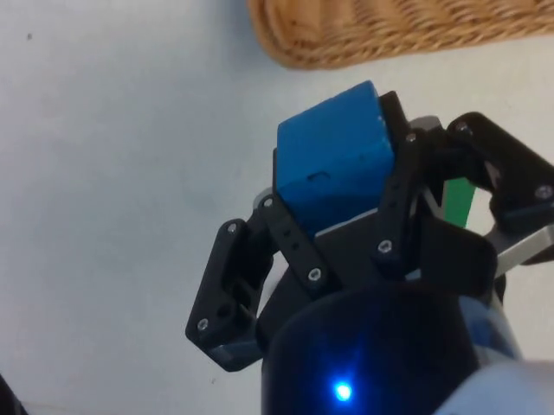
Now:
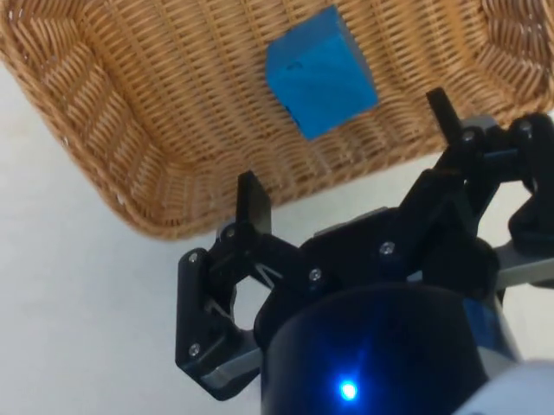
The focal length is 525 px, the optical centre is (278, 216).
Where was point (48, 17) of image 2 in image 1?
out of view
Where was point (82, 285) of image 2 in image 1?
[117, 128]
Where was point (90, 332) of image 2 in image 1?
[103, 192]
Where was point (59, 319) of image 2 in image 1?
[71, 168]
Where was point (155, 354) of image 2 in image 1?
[170, 234]
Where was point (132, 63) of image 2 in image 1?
out of view
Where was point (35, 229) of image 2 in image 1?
[87, 37]
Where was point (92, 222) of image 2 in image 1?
[162, 45]
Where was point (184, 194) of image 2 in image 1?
[314, 19]
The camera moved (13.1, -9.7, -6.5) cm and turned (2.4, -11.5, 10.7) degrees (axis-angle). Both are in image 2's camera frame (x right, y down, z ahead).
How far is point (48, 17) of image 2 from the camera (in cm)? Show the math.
Same point in image 1: out of view, so can't triangulate
Estimated depth ≈ 31.4 cm
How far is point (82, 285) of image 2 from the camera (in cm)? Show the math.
Same point in image 1: (117, 128)
Lens distortion: small
Without the rotation = (117, 128) rotated by (-2.4, 11.5, -10.7) degrees = (216, 174)
Shift in x = 216 − 82 = 134 px
Pixels from centre = 216 − 278 = -62 px
Depth = (focal length × move right − pixels from centre × move ahead) / shift = (525 × 13.1 − (-62) × (-6.5)) / 134 = (6877.5 − 403) / 134 = 6474.5 / 134 = 48.3 cm
